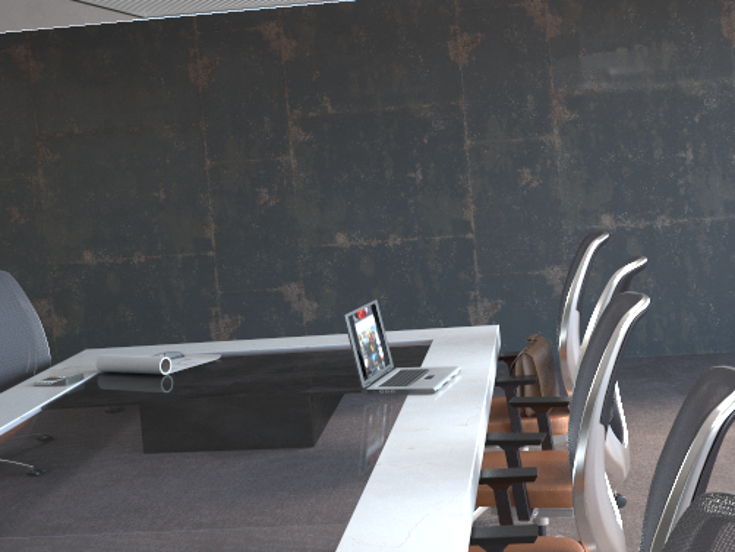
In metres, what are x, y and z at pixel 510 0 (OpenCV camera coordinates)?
(0.95, -1.84, 8.55)

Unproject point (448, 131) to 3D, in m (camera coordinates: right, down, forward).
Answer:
(0.55, -0.98, 8.71)

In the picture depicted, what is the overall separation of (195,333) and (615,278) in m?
5.39

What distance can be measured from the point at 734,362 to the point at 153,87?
14.1 feet

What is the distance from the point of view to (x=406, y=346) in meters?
5.42

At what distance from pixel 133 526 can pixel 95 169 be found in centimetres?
617

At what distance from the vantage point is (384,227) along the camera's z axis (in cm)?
885

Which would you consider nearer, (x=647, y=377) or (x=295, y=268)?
(x=647, y=377)

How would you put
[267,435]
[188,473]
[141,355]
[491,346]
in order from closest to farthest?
[188,473] < [267,435] < [491,346] < [141,355]

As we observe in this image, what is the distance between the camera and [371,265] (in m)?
8.89

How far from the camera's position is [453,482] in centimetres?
332

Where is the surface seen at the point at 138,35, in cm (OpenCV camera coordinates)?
(-159, -166, 890)

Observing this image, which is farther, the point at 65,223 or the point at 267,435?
the point at 65,223

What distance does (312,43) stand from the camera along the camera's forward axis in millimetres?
8756

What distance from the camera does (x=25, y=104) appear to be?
906 cm

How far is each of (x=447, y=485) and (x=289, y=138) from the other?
5.80 metres

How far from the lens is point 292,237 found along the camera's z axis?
8934 millimetres

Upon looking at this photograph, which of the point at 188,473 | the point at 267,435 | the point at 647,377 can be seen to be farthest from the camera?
the point at 647,377

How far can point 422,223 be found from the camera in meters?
8.80

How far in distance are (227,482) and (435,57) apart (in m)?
5.60

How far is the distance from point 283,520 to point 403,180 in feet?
19.1

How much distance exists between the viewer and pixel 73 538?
123 inches
